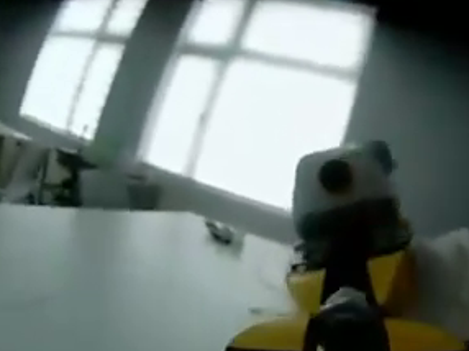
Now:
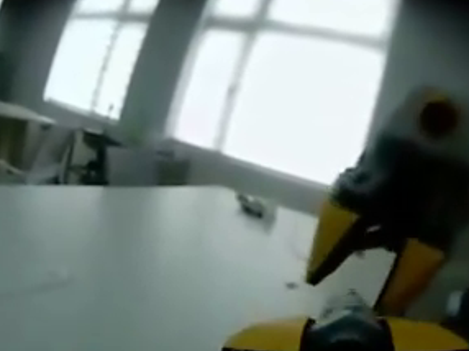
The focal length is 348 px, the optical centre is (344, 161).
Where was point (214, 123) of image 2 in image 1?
[185, 149]
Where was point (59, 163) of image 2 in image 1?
[34, 180]
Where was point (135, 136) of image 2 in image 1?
[108, 159]
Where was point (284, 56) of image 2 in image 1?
[256, 85]
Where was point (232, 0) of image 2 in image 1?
[207, 27]
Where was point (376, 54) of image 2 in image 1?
[347, 85]
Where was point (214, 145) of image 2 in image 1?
[184, 171]
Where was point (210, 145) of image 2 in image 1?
[181, 171]
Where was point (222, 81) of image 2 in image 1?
[194, 107]
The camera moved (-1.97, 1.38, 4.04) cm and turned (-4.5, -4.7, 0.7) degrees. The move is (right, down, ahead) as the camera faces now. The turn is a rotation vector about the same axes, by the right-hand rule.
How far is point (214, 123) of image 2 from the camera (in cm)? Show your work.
Same point in image 1: (185, 149)
Lens distortion: too large to triangulate
Estimated depth: about 268.5 cm
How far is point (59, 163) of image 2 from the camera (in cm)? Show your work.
Same point in image 1: (34, 180)
Lens distortion: too large to triangulate
Estimated depth: about 166.3 cm
